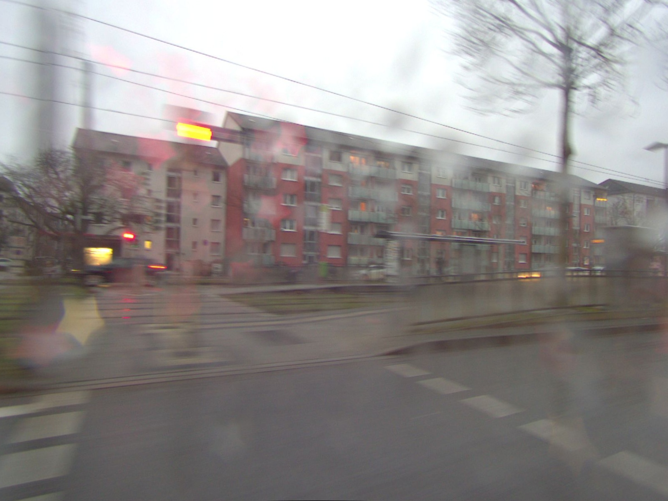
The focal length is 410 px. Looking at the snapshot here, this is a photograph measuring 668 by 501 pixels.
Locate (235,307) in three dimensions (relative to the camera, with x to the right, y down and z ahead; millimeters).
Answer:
(-2543, 1397, 10472)

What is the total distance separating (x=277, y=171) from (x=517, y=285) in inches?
1464

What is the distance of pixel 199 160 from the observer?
571 centimetres

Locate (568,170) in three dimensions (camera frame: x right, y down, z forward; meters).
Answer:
(5.88, -1.93, 10.57)

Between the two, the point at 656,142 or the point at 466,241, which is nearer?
the point at 656,142

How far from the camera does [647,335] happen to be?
8.82 metres

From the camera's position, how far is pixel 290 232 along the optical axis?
44.4 metres

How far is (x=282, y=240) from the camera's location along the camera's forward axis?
44.2 m

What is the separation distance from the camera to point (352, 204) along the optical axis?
49.3 m

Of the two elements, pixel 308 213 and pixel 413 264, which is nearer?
pixel 413 264

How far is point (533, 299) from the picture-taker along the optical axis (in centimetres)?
935

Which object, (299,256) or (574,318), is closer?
(574,318)

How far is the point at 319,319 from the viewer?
8841mm

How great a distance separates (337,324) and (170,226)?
42.0 m

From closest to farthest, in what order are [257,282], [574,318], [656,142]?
1. [574,318]
2. [656,142]
3. [257,282]

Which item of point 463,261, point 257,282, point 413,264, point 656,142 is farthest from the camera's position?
point 463,261

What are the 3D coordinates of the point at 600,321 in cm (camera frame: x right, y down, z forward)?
(591, 152, 935)

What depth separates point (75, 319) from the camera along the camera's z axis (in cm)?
776

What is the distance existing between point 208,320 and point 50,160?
4079mm

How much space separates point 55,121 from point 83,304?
6.60 metres

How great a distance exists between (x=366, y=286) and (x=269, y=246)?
26561 millimetres

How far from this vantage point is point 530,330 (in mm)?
7972

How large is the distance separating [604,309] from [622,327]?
2.74ft
